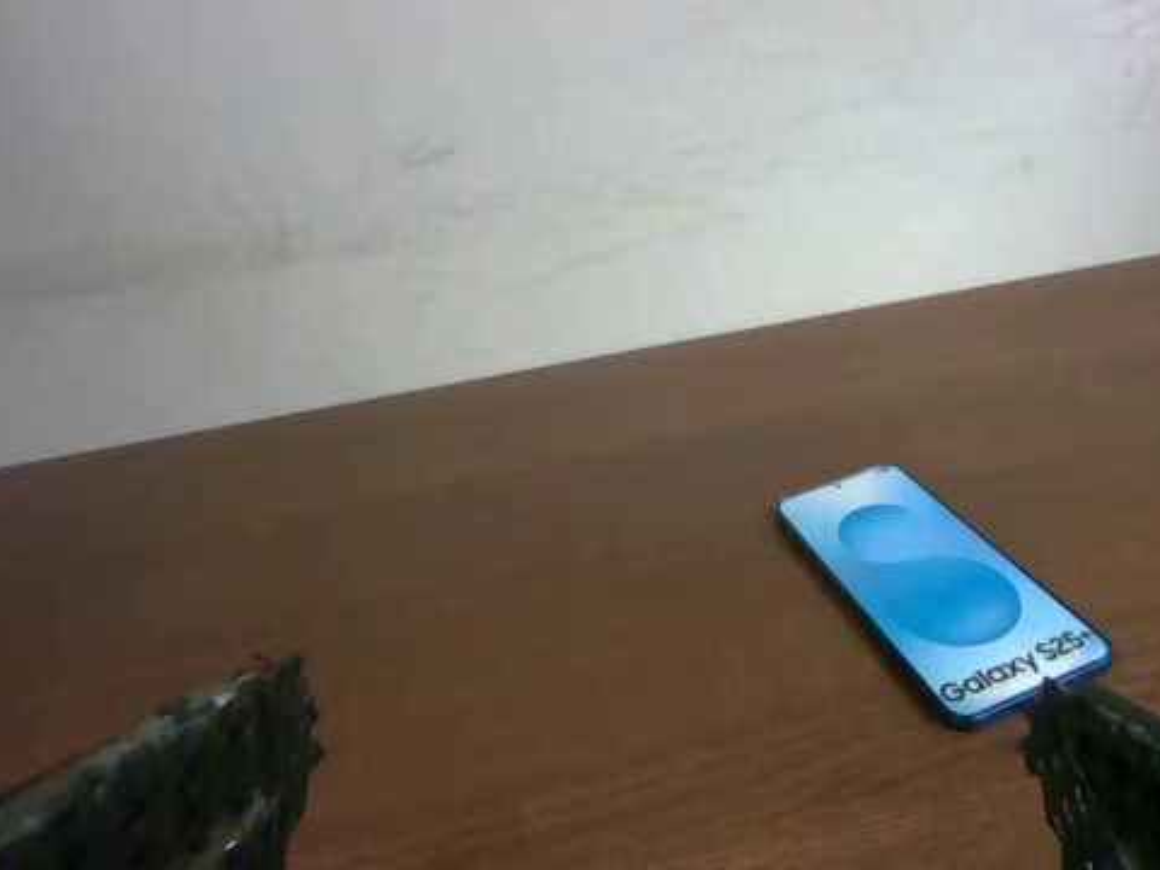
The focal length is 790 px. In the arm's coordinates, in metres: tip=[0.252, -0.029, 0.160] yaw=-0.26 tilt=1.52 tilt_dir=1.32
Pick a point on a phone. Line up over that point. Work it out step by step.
Phone: pixel (984, 636)
Where the gripper would land: below the picture
Gap right in the picture ~ 0.099 m
Gap up in the picture ~ 0.169 m
Picture right, in the arm's axes = (cos(yaw), sin(yaw)) = (cos(-0.26), sin(-0.26)) = (0.966, -0.257)
Picture up, in the arm's axes = (-sin(yaw), cos(yaw)) = (0.257, 0.966)
Move = gap right * picture right + gap up * picture up = 0.099 * (0.966, -0.257) + 0.169 * (0.257, 0.966) = (0.139, 0.138) m
New position = tip + move = (0.252, -0.029) + (0.139, 0.138) = (0.391, 0.109) m
Length of the move = sqrt(0.139**2 + 0.138**2) = 0.196 m
Lined up before the move (within 0.02 m)? 0.196 >= 0.02, so no
